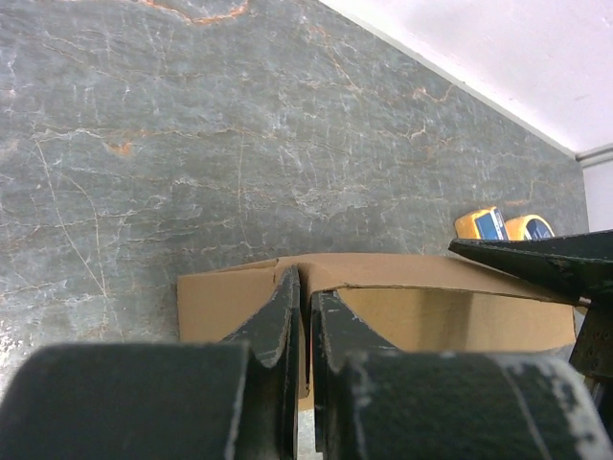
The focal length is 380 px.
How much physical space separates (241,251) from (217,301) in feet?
0.413

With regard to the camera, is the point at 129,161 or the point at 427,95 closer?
the point at 129,161

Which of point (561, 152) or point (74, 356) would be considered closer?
point (74, 356)

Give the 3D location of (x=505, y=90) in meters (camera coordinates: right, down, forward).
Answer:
(0.332, -0.241, 0.641)

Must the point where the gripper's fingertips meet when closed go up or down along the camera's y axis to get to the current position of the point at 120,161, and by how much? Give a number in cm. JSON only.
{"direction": "up", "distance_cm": 7.7}

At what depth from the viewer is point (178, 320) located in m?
0.311

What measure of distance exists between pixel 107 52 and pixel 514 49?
0.545m

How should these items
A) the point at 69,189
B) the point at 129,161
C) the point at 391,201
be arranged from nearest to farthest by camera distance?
the point at 69,189 < the point at 129,161 < the point at 391,201

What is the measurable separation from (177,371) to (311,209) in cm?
37.1

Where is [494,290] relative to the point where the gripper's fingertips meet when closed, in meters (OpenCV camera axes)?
(0.084, 0.008, 0.019)

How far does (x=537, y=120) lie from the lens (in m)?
0.705

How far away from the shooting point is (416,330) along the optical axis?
0.203 metres

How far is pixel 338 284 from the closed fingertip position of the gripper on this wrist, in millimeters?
23

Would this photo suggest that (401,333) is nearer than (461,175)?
Yes

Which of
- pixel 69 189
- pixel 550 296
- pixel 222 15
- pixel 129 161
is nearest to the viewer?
pixel 550 296

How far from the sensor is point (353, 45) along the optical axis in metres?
0.482

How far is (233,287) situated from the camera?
8.13 inches

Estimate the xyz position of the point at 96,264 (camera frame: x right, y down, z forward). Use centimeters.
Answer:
(-16.6, 2.6, 28.7)

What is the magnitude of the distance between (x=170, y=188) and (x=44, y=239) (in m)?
0.101

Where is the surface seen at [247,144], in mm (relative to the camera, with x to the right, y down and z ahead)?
(-65, -87, 375)

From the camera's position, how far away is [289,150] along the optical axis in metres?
0.400

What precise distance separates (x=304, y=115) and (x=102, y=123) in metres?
0.203

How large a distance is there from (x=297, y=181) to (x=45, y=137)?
0.221 metres

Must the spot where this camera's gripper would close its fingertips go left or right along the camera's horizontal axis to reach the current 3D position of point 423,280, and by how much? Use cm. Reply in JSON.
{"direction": "right", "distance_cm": 5.0}

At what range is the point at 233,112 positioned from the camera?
373 mm

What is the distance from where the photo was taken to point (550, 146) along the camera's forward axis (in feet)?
2.396

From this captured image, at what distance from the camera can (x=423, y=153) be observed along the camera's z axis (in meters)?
0.517
